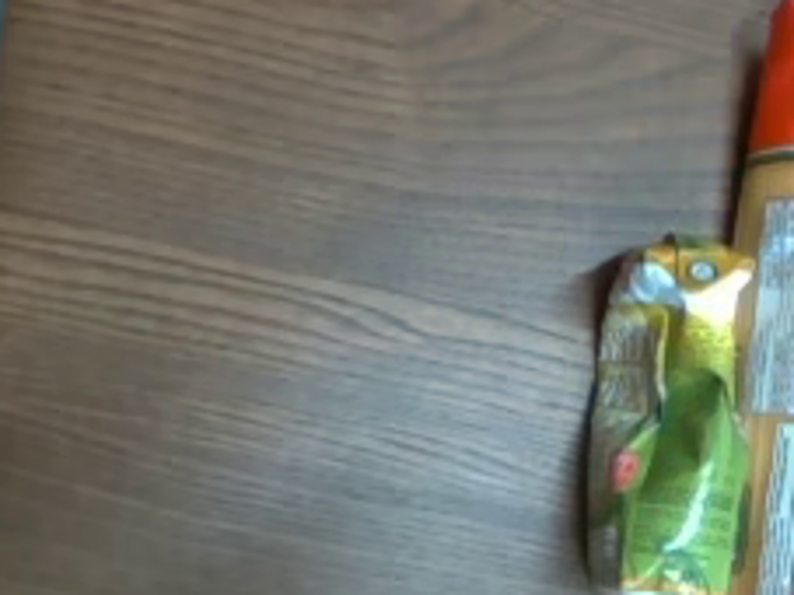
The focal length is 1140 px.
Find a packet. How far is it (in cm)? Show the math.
Location: (662, 411)
Endpoints: (593, 425), (740, 428)
Size in the image = sqrt((740 - 593)^2 + (428 - 425)^2) = 147 px
Actual size ≈ 5.4 cm
Distance from the camera = focal length * actual size / size in the image = 1140 * 5.4 / 147 = 41.9 cm
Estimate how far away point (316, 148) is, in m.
0.444
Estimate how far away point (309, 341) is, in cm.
43.6
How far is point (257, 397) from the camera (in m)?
0.432
